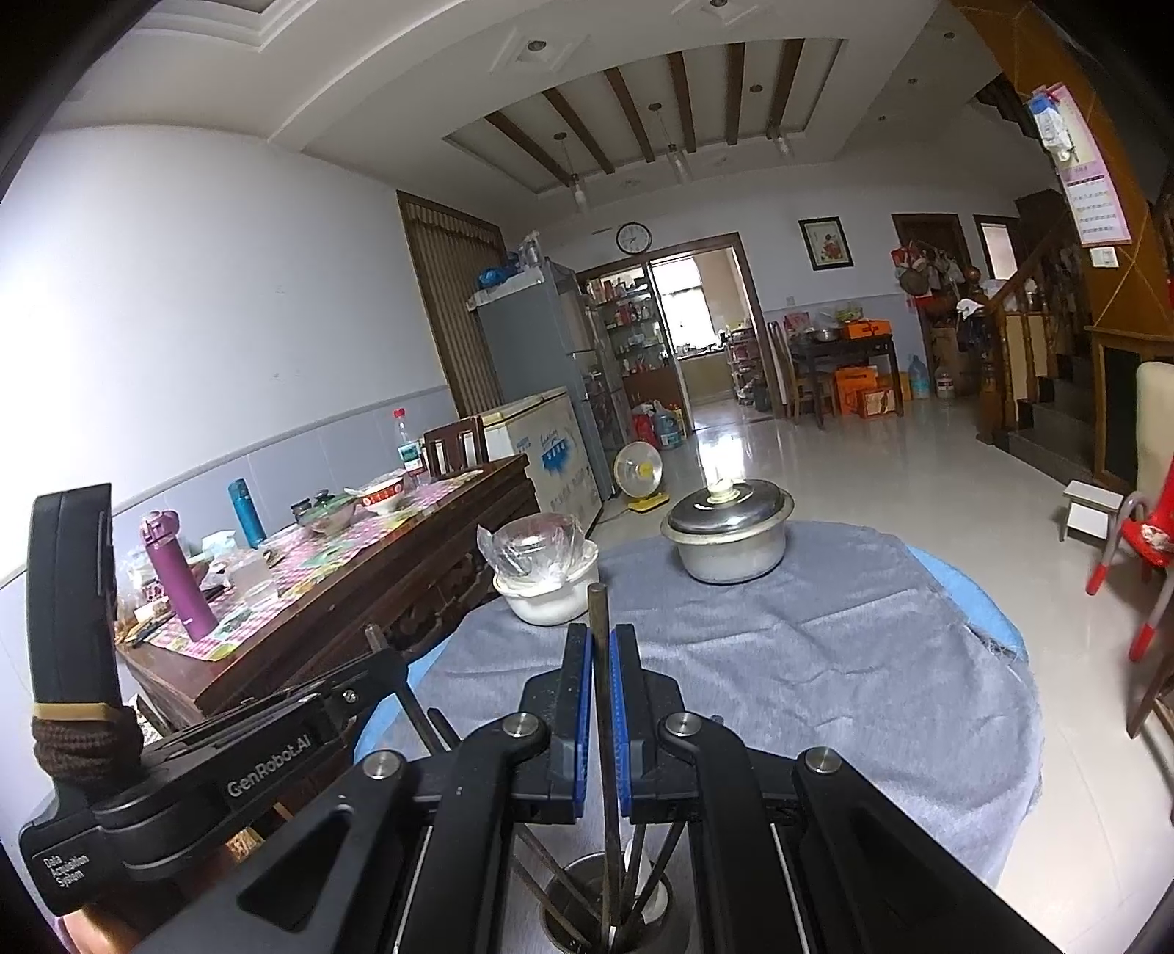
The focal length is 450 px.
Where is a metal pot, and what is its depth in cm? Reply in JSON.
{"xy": [727, 531], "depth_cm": 63.8}
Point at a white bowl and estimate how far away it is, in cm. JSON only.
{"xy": [552, 607], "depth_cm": 69.2}
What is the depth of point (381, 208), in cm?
207.8
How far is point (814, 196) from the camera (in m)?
3.407
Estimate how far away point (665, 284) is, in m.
4.494
